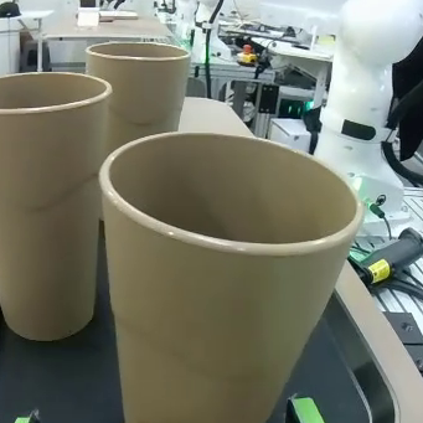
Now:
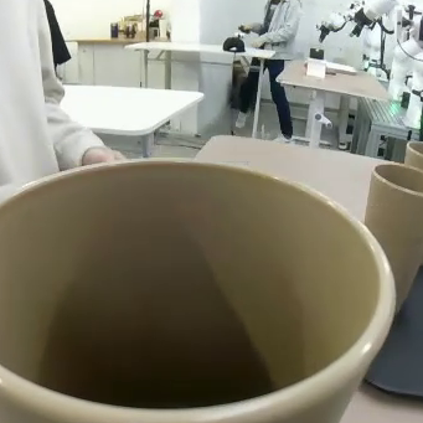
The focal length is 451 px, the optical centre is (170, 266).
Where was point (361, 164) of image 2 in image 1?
hidden
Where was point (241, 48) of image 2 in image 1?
[16, 12]
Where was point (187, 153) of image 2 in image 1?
out of view
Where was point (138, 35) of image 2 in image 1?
out of view
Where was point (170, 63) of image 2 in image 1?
out of view
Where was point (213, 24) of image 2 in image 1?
out of view
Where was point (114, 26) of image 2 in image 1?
out of view
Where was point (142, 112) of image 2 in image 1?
out of view
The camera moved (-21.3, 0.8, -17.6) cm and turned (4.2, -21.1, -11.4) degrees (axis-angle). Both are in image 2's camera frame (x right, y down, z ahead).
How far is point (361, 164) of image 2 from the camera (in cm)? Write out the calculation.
Match in image 1: hidden, so can't triangulate
Estimated depth ≈ 91.3 cm
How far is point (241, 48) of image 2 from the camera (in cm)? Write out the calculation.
Match in image 1: (16, 12)
Lens distortion: too large to triangulate
Estimated depth ≈ 302.7 cm
